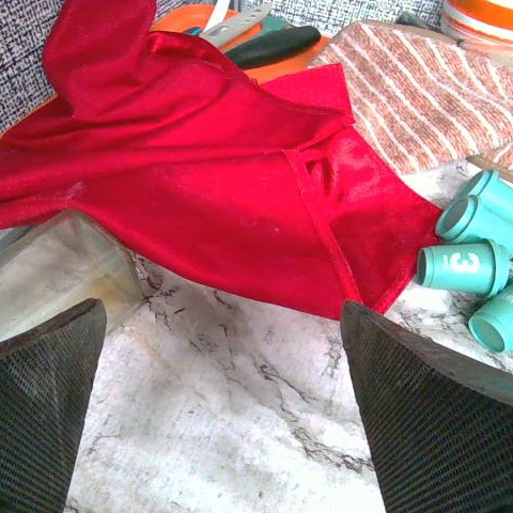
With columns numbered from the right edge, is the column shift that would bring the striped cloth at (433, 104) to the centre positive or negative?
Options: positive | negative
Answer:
positive
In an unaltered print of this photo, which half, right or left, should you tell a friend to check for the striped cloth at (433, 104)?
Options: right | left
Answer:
right
